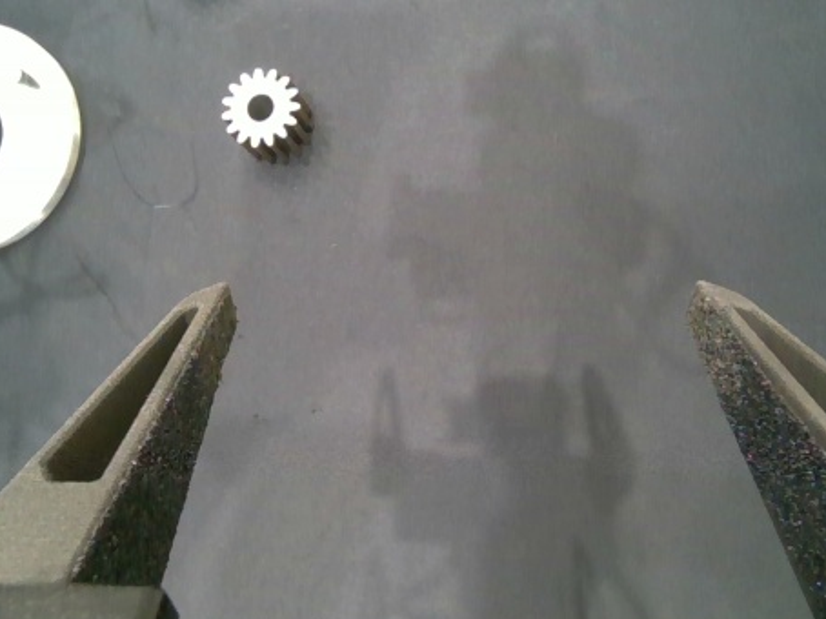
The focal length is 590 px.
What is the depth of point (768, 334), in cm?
10.5
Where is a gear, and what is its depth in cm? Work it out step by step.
Pixel: (266, 115)
Opposite edges: (239, 143), (295, 88)
Size in the image = sqrt((295 - 239)^2 + (143 - 88)^2) = 78 px
Real size ≈ 4.0 cm
Distance = focal length * real size / size in the image = 590 * 4.0 / 78 = 30.3 cm
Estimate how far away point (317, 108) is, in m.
0.326
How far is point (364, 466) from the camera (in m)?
0.311
